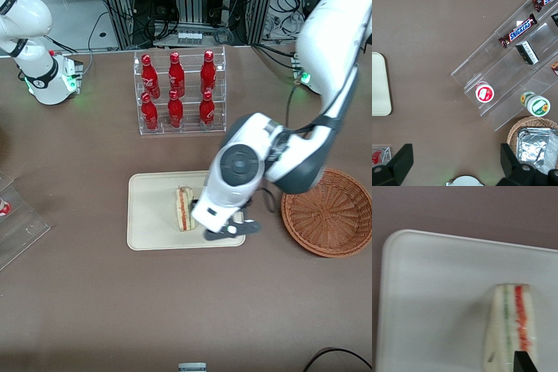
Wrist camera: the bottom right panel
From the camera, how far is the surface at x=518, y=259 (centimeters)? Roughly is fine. 36 cm
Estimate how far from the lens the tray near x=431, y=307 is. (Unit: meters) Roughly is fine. 0.38 m
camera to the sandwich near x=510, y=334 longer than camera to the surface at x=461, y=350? no
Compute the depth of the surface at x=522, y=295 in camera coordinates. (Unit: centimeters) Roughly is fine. 37 cm
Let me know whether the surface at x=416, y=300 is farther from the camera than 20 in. no
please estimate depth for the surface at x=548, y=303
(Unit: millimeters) 387 mm
